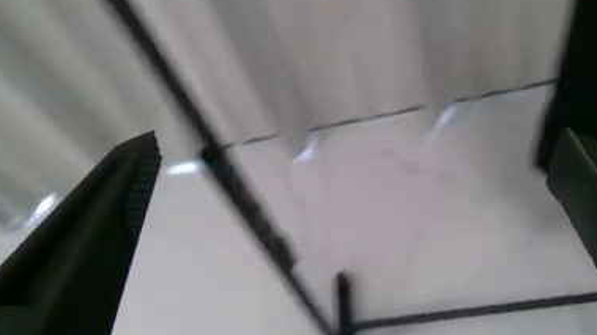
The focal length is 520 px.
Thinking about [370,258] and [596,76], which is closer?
[596,76]

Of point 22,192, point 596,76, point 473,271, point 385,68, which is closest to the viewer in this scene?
point 596,76

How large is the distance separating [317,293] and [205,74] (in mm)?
618

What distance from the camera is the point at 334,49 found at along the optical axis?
1.279 meters

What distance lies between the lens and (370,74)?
4.424 ft

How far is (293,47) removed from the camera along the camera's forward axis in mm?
1274

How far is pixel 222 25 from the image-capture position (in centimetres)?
118.6

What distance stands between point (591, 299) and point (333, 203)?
632 millimetres

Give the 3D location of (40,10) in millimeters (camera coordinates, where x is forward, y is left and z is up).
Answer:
(1172, 585, 358)

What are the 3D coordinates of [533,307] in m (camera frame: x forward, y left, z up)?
(1.068, -0.497, -0.297)

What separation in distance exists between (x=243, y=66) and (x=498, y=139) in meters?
0.687

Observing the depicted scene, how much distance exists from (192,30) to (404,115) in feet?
2.055

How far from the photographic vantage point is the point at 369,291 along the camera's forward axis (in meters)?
1.193

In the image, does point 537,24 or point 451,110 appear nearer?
point 537,24

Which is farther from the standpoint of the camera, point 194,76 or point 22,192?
point 22,192

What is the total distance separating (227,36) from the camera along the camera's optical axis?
1.209 meters

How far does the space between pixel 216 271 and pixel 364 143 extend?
0.531m

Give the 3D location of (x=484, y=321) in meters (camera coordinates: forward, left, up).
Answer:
(1.083, -0.397, -0.330)

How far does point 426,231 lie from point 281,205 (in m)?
0.396

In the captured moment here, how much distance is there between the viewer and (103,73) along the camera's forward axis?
52.26 inches

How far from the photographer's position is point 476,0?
1.164 metres

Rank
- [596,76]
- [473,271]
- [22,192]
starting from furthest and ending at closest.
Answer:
[22,192] → [473,271] → [596,76]

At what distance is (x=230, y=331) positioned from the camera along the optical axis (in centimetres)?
123.3
